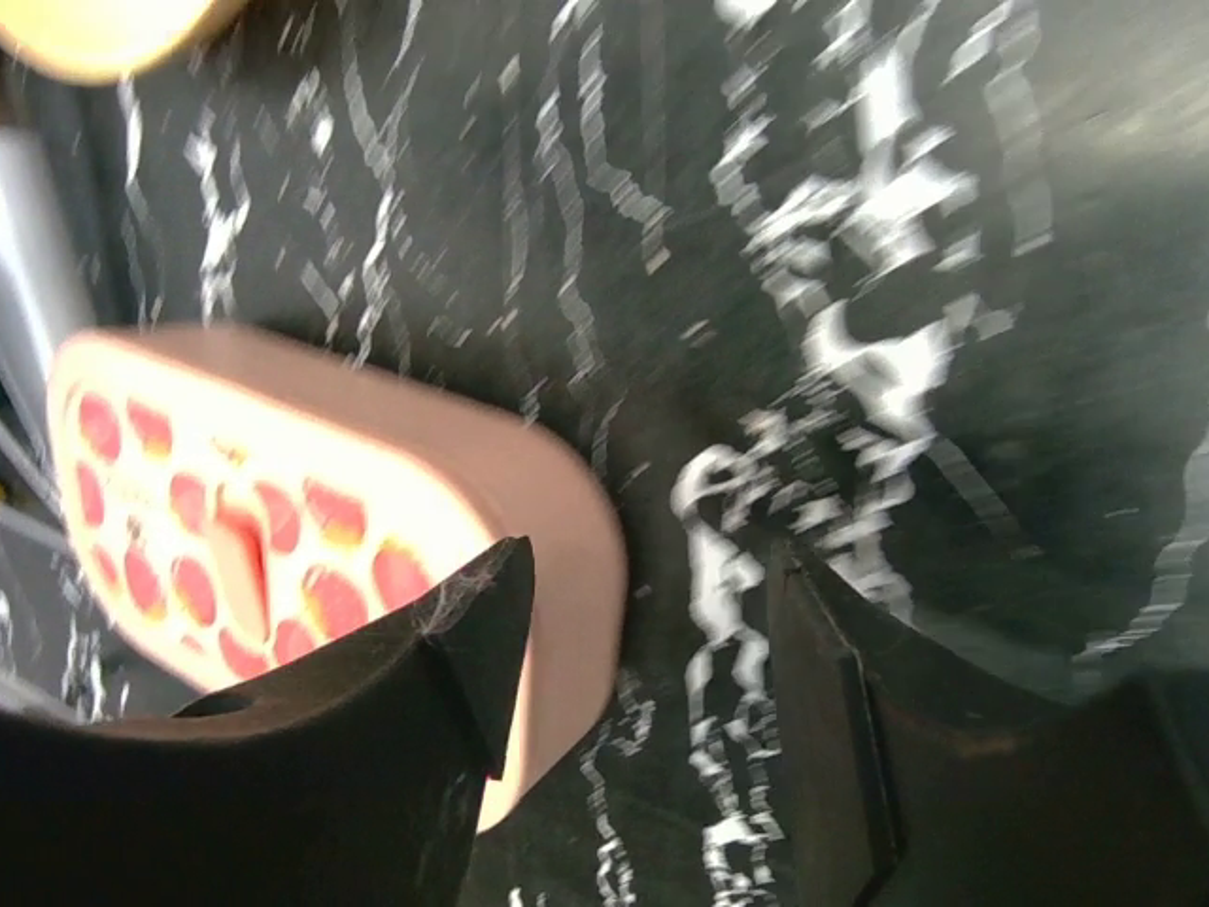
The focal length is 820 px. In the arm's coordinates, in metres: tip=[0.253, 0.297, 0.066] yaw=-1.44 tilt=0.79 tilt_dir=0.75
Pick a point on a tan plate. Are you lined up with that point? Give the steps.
Tan plate: at (87, 38)
Where the gripper would land if it went straight down: (761, 489)
Error right in the image ≈ -0.191 m
Error up in the image ≈ 0.113 m
Image right, in the arm's axes = (cos(yaw), sin(yaw)) = (cos(-1.44), sin(-1.44)) = (0.130, -0.991)
Image up, in the arm's axes = (-sin(yaw), cos(yaw)) = (0.991, 0.130)
Move = error right · image right + error up · image up = -0.191 · (0.130, -0.991) + 0.113 · (0.991, 0.130) = (0.087, 0.204) m
New position = tip + move = (0.253, 0.297) + (0.087, 0.204) = (0.340, 0.501) m
Length of the move = √(0.087² + 0.204²) = 0.222 m
Lined up (within 0.02 m)? 0.222 ≥ 0.02, so no
